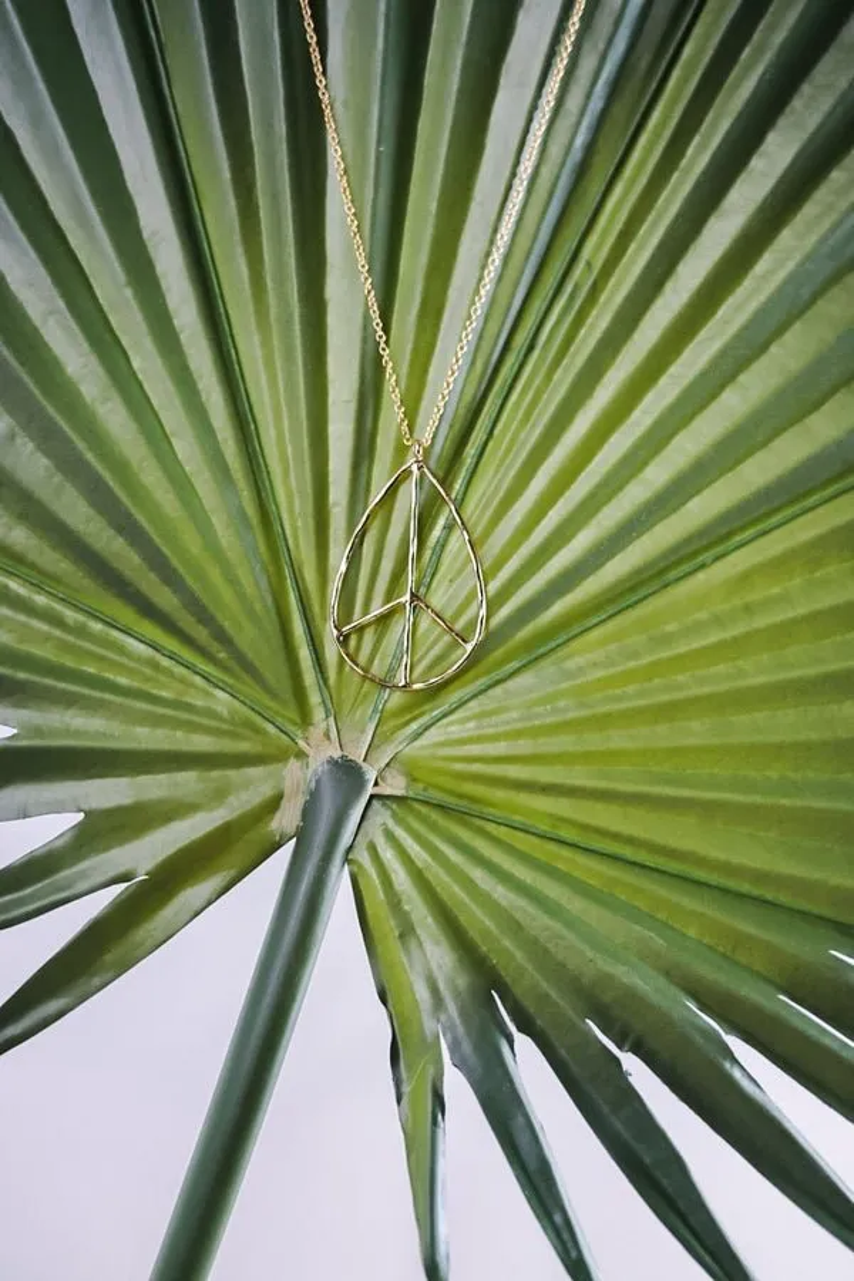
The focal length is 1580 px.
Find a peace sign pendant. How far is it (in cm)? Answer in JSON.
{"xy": [409, 595], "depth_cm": 32.0}
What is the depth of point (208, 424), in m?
0.318
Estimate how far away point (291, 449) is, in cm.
31.9
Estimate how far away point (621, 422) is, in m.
0.314
